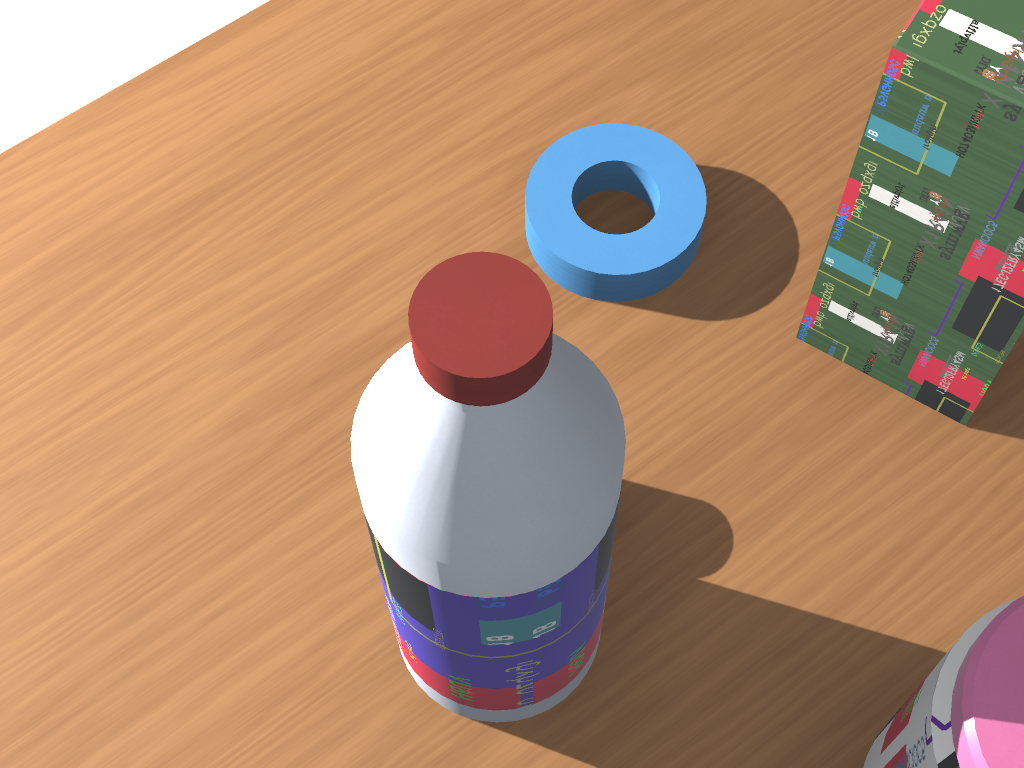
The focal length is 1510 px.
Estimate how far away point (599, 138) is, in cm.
55.7
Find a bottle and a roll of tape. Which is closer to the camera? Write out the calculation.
Bottle: at (491, 491), depth ≈ 33.8 cm
Roll of tape: at (621, 169), depth ≈ 55.8 cm
Comparison: 33.8 < 55.8
Answer: bottle
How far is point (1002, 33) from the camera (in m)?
0.398
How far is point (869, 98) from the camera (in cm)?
58.8
